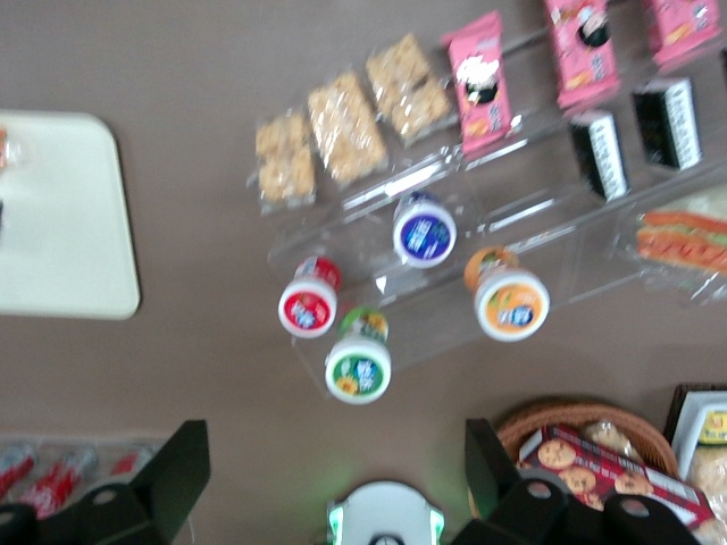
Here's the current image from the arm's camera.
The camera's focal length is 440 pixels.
fingertips → the gum @ (359, 366): 21 cm
